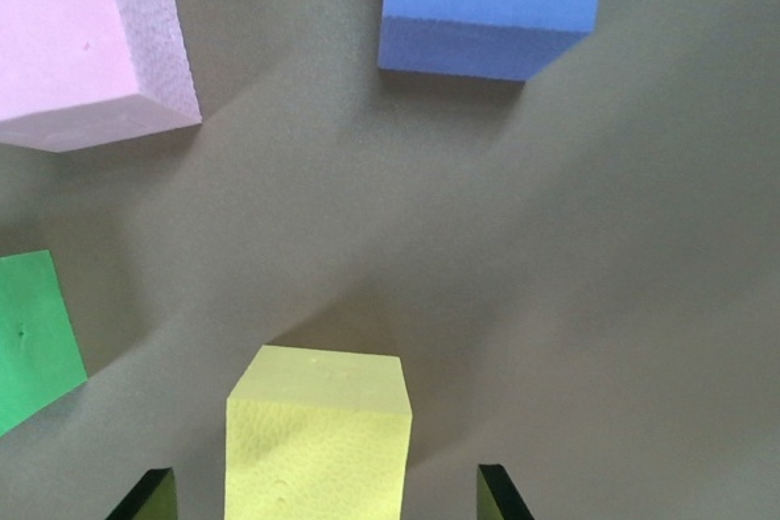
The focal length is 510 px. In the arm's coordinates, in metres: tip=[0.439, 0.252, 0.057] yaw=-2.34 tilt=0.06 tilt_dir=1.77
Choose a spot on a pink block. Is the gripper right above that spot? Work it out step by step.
Pink block: pixel (57, 61)
Spot straight below the gripper: (327, 473)
Gap right in the picture ≈ -0.075 m
Gap up in the picture ≈ 0.128 m
Picture right, in the arm's axes = (cos(yaw), sin(yaw)) = (cos(-2.34), sin(-2.34)) = (-0.696, -0.718)
Picture up, in the arm's axes = (-sin(yaw), cos(yaw)) = (0.718, -0.696)
Move = gap right × picture right + gap up × picture up = -0.075 × (-0.696, -0.718) + 0.128 × (0.718, -0.696) = (0.144, -0.035) m
Target = tip + move = (0.439, 0.252) + (0.144, -0.035) = (0.583, 0.217) m
Length of the move = √(0.144² + (-0.035)²) = 0.148 m
Lined up (within 0.02 m)? 0.148 ≥ 0.02, so no
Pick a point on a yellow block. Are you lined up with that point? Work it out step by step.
Yellow block: pixel (318, 419)
Spot straight below the gripper: (327, 473)
Gap right in the picture ≈ -0.002 m
Gap up in the picture ≈ 0.019 m
Picture right, in the arm's axes = (cos(yaw), sin(yaw)) = (cos(-2.34), sin(-2.34)) = (-0.696, -0.718)
Picture up, in the arm's axes = (-sin(yaw), cos(yaw)) = (0.718, -0.696)
Move = gap right × picture right + gap up × picture up = -0.002 × (-0.696, -0.718) + 0.019 × (0.718, -0.696) = (0.015, -0.012) m
Target = tip + move = (0.439, 0.252) + (0.015, -0.012) = (0.454, 0.240) m
Length of the move = √(0.015² + (-0.012)²) = 0.019 m
Lined up (within 0.02 m)? 0.019 < 0.02, so yes
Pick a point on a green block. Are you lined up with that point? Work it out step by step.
Green block: pixel (7, 351)
Spot straight below the gripper: (327, 473)
Gap right in the picture ≈ -0.116 m
Gap up in the picture ≈ 0.035 m
Picture right, in the arm's axes = (cos(yaw), sin(yaw)) = (cos(-2.34), sin(-2.34)) = (-0.696, -0.718)
Picture up, in the arm's axes = (-sin(yaw), cos(yaw)) = (0.718, -0.696)
Move = gap right × picture right + gap up × picture up = -0.116 × (-0.696, -0.718) + 0.035 × (0.718, -0.696) = (0.106, 0.059) m
Target = tip + move = (0.439, 0.252) + (0.106, 0.059) = (0.545, 0.311) m
Length of the move = √(0.106² + 0.059²) = 0.121 m
Lined up (within 0.02 m)? 0.121 ≥ 0.02, so no
